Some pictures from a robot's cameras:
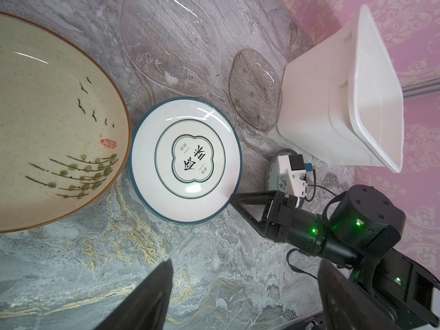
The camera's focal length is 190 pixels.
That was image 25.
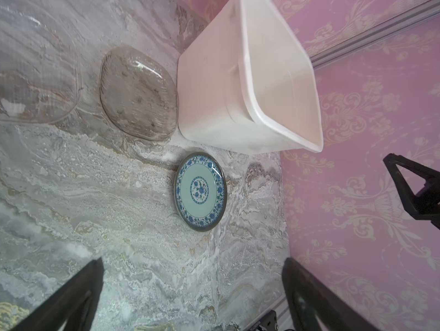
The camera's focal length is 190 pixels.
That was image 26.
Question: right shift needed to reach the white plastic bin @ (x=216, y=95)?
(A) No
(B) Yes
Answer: (B) Yes

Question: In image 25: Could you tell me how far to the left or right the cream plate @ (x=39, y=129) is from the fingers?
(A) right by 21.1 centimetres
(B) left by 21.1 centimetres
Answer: (B) left by 21.1 centimetres

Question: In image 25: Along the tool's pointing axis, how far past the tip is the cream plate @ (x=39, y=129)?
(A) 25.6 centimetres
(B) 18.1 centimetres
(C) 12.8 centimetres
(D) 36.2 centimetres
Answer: (C) 12.8 centimetres

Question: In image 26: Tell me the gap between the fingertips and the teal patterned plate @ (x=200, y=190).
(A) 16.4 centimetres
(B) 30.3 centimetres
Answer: (B) 30.3 centimetres

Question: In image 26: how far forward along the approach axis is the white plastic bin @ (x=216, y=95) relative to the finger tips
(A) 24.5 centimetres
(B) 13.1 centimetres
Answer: (A) 24.5 centimetres

